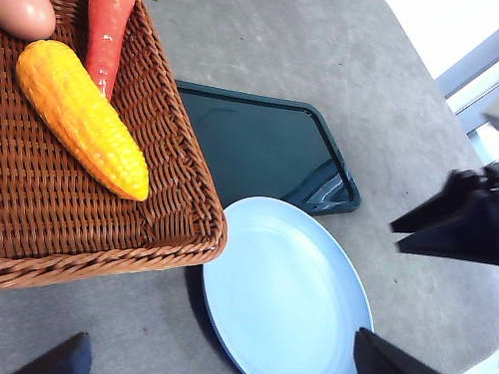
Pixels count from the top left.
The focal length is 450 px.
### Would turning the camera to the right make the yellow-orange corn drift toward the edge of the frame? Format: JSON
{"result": "yes"}

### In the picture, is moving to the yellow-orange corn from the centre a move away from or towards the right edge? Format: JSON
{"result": "away from"}

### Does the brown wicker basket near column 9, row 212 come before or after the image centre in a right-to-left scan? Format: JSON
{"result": "after"}

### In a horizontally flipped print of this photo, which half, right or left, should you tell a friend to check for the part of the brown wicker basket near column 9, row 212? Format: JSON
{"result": "right"}

